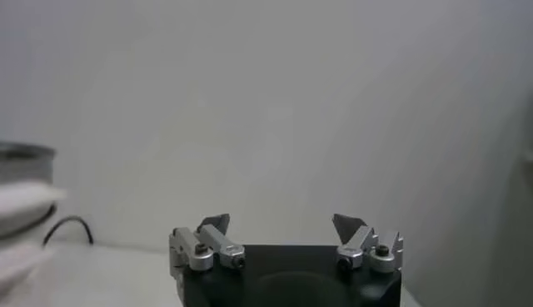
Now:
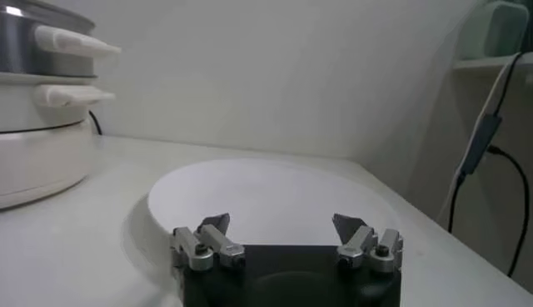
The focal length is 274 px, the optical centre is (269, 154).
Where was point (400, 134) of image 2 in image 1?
[466, 252]
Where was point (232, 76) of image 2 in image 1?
[242, 182]
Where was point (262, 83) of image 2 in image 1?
[278, 190]
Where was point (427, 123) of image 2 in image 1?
[504, 236]
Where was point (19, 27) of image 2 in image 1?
out of view
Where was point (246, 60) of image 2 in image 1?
[258, 164]
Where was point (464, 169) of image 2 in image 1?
out of view
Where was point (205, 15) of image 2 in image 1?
[211, 117]
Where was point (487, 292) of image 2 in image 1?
out of view
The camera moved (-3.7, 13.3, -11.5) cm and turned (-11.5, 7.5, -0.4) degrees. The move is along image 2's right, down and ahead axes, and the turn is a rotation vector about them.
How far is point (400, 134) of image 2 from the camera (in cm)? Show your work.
Same point in image 1: (466, 252)
Lens distortion: small
With the camera's turn undone = (466, 252) rotated by (11.5, -7.5, 0.4) degrees = (408, 189)
Shift in y = 189 - 134 = 55 px
Pixels from centre = 189 - 154 = 35 px
Depth = (focal length * move down - pixels from centre * move ahead) / shift = (274 * 13.3 - 35 * (-11.5)) / 55 = (3644.2 - (-402.5)) / 55 = 4046.7 / 55 = 73.6 cm
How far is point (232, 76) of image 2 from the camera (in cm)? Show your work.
Same point in image 1: (242, 182)
Lens distortion: small
With the camera's turn undone = (242, 182) rotated by (11.5, -7.5, 0.4) degrees = (205, 126)
Shift in y = 126 - 76 = 50 px
Pixels from centre = 126 - 154 = -28 px
Depth = (focal length * move down - pixels from centre * move ahead) / shift = (274 * 13.3 - (-28) * (-11.5)) / 50 = (3644.2 - 322) / 50 = 3322.2 / 50 = 66.4 cm
